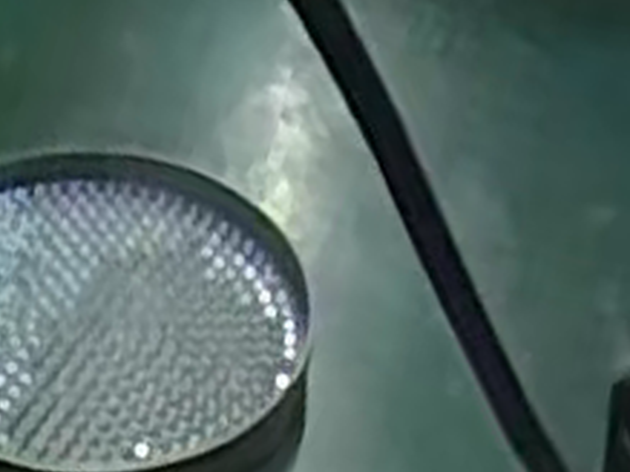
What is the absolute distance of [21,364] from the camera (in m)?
0.447

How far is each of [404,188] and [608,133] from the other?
0.345 metres

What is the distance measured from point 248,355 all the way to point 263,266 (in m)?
0.032

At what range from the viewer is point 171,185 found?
0.493 metres

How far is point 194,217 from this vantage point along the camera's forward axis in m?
0.491

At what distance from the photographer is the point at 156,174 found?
49.5 centimetres

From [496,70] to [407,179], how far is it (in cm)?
36.2

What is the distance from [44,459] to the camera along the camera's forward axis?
0.432m

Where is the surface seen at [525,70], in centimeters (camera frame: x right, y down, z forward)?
(6.7, -5.3, 59.4)

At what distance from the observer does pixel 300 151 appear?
0.531 metres

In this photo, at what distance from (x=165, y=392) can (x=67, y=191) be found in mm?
74

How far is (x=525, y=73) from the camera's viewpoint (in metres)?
0.592

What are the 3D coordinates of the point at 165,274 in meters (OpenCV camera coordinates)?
(-0.040, 0.010, 0.477)

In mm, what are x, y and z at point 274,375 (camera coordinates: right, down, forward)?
(-10, 36, 456)

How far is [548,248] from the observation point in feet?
1.785

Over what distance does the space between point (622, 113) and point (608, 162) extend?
2.7 cm

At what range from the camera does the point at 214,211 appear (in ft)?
1.617
